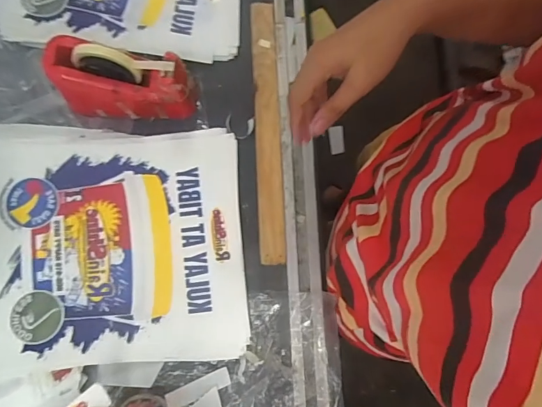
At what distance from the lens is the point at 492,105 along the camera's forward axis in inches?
14.28

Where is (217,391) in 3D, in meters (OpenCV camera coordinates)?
(-0.078, 0.274, 0.572)

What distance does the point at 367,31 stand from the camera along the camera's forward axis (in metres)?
0.379

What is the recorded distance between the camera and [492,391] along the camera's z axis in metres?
0.210

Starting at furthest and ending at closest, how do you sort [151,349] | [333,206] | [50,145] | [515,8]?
[333,206] → [50,145] → [151,349] → [515,8]

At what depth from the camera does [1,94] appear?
0.627 metres

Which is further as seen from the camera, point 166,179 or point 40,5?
point 40,5

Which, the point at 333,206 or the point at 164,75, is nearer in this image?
the point at 164,75

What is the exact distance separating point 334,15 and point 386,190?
57.41 inches

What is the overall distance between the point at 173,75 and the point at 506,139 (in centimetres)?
43.2

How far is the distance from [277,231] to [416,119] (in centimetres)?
25.4

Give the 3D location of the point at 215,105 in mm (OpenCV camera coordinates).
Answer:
(-92, -160, 671)

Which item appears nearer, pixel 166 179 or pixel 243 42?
pixel 166 179

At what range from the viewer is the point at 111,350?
1.825 feet

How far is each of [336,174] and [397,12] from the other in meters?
1.027

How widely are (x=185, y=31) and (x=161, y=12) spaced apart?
0.050m

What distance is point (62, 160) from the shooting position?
0.613 metres

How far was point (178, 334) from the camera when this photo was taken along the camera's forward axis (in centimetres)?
56.7

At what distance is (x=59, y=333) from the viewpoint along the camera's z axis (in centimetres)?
55.8

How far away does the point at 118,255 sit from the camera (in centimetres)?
59.3

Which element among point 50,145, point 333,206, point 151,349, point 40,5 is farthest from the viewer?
point 333,206

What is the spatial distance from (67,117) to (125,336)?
0.361m

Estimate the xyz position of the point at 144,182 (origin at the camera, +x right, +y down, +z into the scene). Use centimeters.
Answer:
(-19.6, -3.1, 62.0)
